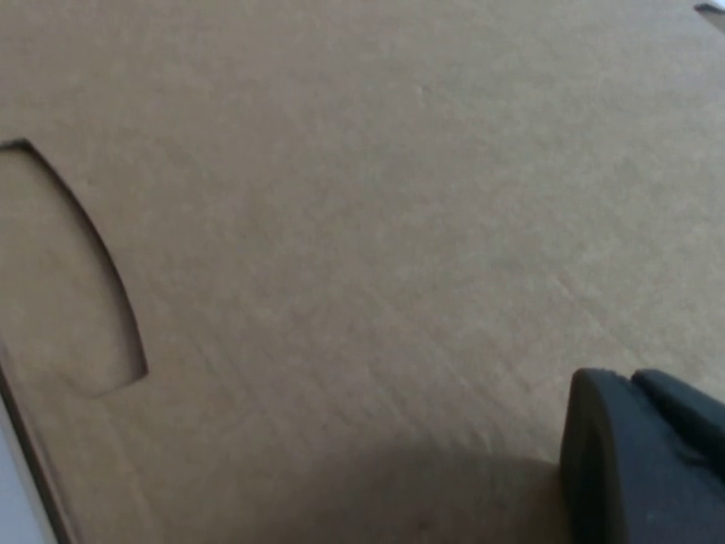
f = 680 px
**Question:** Which is closer to the camera if you compare the plain cardboard panel @ x=364, y=226 and the spot at pixel x=84, y=345?
**Answer:** I'd say the spot at pixel x=84, y=345.

**Question:** Under 60 mm from the camera, the curved cut @ x=102, y=283? Yes or no?
**Answer:** No

**Question:** What margin of depth does the spot at pixel x=638, y=75 have over the spot at pixel x=364, y=476 (mm)?
**Answer:** It's 88 mm deeper.

**Question:** Could you check which is nearer to the camera, the spot at pixel x=603, y=209 or the spot at pixel x=318, y=425?
**Answer:** The spot at pixel x=318, y=425 is closer to the camera.

**Question:** Need to know how much deeper the spot at pixel x=170, y=146 is than the spot at pixel x=331, y=360. Give it in mm.
**Answer:** Something like 31 mm.

